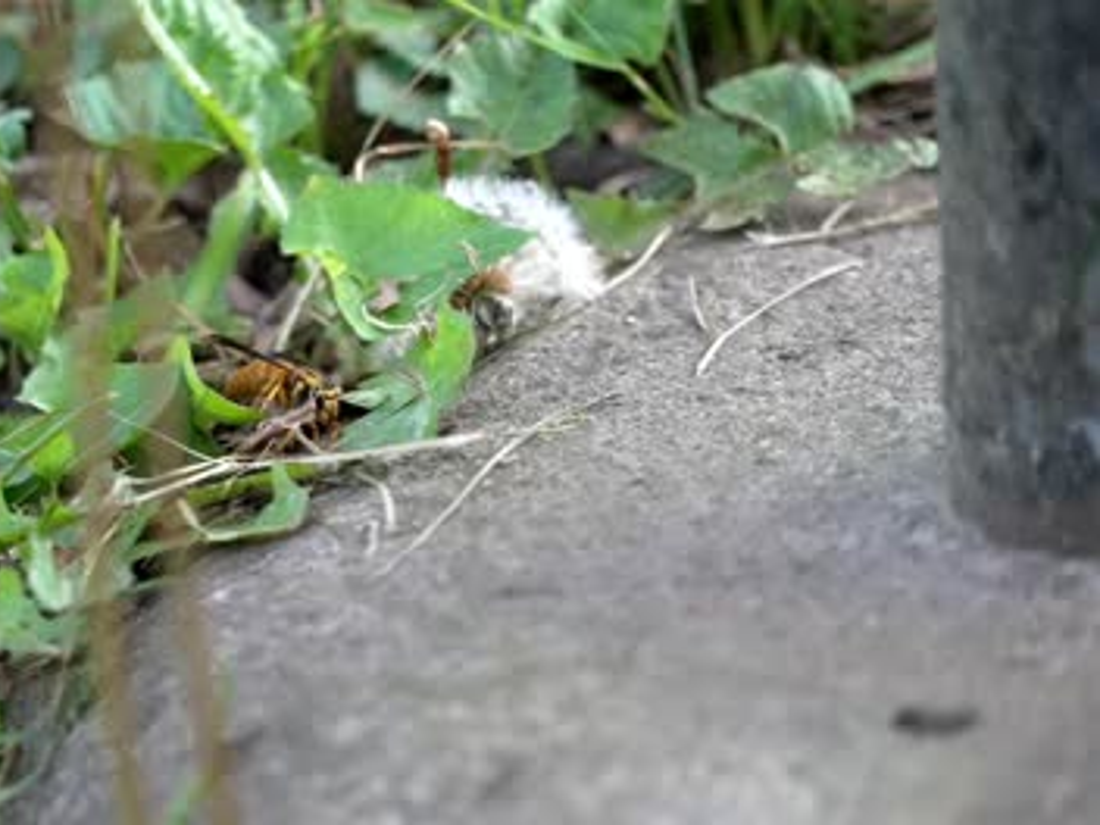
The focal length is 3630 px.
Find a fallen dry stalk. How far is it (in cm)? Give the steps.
Pixel: (489, 470)
Edges: (379, 570), (614, 392)
Apparent span = sqrt((614 - 379)^2 + (570 - 392)^2) = 295 px
True span: about 5.3 cm
Depth = focal length * true span / apparent span = 3630 * 5.3 / 295 = 65.2 cm
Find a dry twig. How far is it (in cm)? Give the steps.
Pixel: (767, 307)
Edges: (695, 367), (857, 260)
Apparent span = sqrt((857 - 695)^2 + (367 - 260)^2) = 194 px
True span: about 3.8 cm
Depth = focal length * true span / apparent span = 3630 * 3.8 / 194 = 71.1 cm
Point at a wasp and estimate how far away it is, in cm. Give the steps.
Pixel: (282, 401)
Edges: (210, 339), (332, 439)
Apparent span = sqrt((332 - 210)^2 + (439 - 339)^2) = 158 px
True span: about 3.1 cm
Depth = focal length * true span / apparent span = 3630 * 3.1 / 158 = 71.2 cm
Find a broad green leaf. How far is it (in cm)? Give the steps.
Pixel: (395, 232)
Edges: (292, 220), (517, 248)
Apparent span = sqrt((517 - 292)^2 + (248 - 220)^2) = 227 px
True span: about 4.4 cm
Depth = focal length * true span / apparent span = 3630 * 4.4 / 227 = 70.4 cm
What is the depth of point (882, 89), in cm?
84.8
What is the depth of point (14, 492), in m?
0.69
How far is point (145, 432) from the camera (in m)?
0.68
